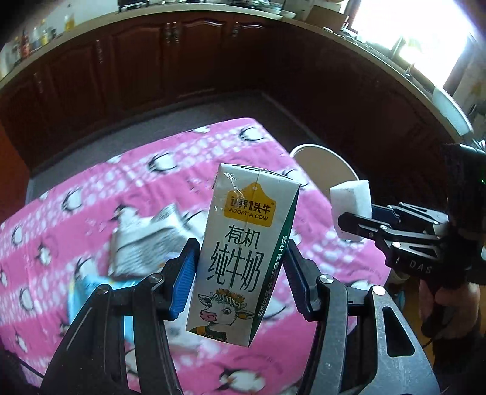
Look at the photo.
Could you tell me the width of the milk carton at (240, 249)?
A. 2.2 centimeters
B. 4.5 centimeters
B. 4.5 centimeters
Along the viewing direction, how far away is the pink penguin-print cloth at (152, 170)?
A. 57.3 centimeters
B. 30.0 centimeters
B. 30.0 centimeters
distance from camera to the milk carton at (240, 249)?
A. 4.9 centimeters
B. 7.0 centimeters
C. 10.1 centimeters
C. 10.1 centimeters
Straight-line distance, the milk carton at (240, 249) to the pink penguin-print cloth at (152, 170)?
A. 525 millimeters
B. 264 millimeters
B. 264 millimeters
